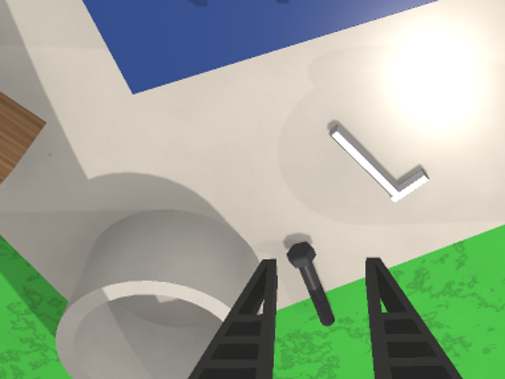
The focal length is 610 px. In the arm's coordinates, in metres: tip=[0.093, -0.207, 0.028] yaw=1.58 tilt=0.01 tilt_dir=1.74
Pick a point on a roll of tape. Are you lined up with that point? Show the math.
Roll of tape: pixel (156, 265)
Going straight down, the gripper lands at: (313, 65)
Offset right in the image ≈ -0.071 m
Offset up in the image ≈ -0.076 m
Image right, in the arm's axes = (cos(yaw), sin(yaw)) = (cos(1.58), sin(1.58)) = (-0.009, 1.000)
Image up, in the arm's axes = (-sin(yaw), cos(yaw)) = (-1.000, -0.009)
Move = offset right · image right + offset up · image up = -0.071 · (-0.009, 1.000) + (-0.076) · (-1.000, -0.009) = (0.077, -0.070) m
New position = tip + move = (0.093, -0.207) + (0.077, -0.070) = (0.170, -0.277) m
Length of the move = √(0.077² + (-0.070)²) = 0.104 m
Lined up (within 0.02 m)? 0.104 ≥ 0.02, so no
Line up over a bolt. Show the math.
Bolt: pixel (311, 279)
Going straight down, the gripper lands at: (313, 65)
Offset right in the image ≈ -0.004 m
Offset up in the image ≈ -0.115 m
Image right, in the arm's axes = (cos(yaw), sin(yaw)) = (cos(1.58), sin(1.58)) = (-0.009, 1.000)
Image up, in the arm's axes = (-sin(yaw), cos(yaw)) = (-1.000, -0.009)
Move = offset right · image right + offset up · image up = -0.004 · (-0.009, 1.000) + (-0.115) · (-1.000, -0.009) = (0.115, -0.003) m
New position = tip + move = (0.093, -0.207) + (0.115, -0.003) = (0.208, -0.210) m
Length of the move = √(0.115² + (-0.003)²) = 0.115 m
Already lined up (within 0.02 m)? 0.115 ≥ 0.02, so no
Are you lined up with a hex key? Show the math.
Hex key: pixel (375, 168)
Going straight down, the gripper lands at: (313, 65)
Offset right in the image ≈ 0.028 m
Offset up in the image ≈ -0.051 m
Image right, in the arm's axes = (cos(yaw), sin(yaw)) = (cos(1.58), sin(1.58)) = (-0.009, 1.000)
Image up, in the arm's axes = (-sin(yaw), cos(yaw)) = (-1.000, -0.009)
Move = offset right · image right + offset up · image up = 0.028 · (-0.009, 1.000) + (-0.051) · (-1.000, -0.009) = (0.051, 0.028) m
New position = tip + move = (0.093, -0.207) + (0.051, 0.028) = (0.144, -0.179) m
Length of the move = √(0.051² + 0.028²) = 0.058 m
Lined up (within 0.02 m)? 0.058 ≥ 0.02, so no
